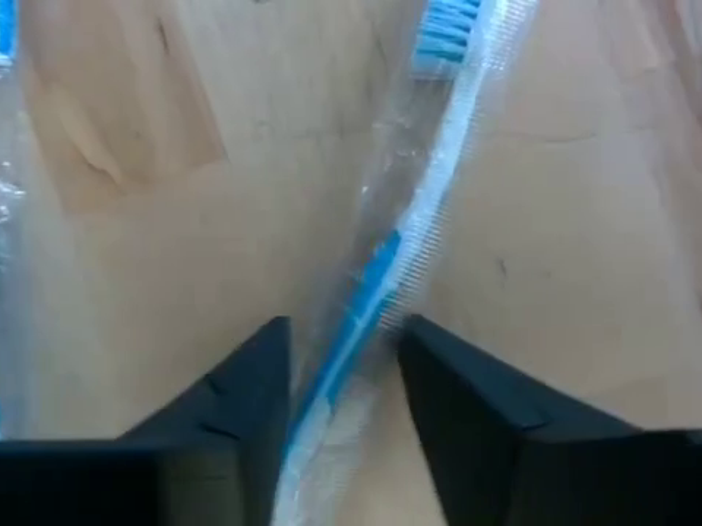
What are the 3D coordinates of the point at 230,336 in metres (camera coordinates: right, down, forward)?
(-0.026, 0.016, 0.102)

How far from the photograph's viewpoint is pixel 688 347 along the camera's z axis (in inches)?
4.03

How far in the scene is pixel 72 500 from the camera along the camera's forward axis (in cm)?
3.3

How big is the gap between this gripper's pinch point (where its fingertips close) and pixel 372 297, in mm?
16

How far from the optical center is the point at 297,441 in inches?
3.98

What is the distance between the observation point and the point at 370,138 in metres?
0.10

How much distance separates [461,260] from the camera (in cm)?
10.1

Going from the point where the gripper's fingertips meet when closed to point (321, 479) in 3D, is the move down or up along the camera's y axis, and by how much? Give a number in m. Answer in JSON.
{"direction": "down", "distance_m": 0.030}

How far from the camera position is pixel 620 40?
99 millimetres

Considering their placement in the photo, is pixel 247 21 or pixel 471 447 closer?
pixel 471 447

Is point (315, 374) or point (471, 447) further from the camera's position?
point (315, 374)

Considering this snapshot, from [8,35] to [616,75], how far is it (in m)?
0.13

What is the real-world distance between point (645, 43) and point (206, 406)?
0.350ft

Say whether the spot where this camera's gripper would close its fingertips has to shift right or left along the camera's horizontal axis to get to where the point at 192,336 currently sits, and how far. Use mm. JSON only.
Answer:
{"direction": "left", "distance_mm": 36}

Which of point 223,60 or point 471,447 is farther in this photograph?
point 223,60

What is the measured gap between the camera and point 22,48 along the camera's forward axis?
0.10 metres

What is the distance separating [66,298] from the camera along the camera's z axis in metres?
0.10

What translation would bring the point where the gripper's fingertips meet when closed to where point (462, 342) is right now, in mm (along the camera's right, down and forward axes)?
(20, -2, -19)

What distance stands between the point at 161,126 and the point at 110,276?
0.04 meters

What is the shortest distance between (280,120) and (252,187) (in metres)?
0.01

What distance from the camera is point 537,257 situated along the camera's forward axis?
0.10 m

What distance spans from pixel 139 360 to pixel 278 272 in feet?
0.12

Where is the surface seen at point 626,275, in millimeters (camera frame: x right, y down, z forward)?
(56, 2, 101)

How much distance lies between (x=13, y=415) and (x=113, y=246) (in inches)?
1.75

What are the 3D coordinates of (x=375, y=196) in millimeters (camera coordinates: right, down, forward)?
(5, -14, 100)
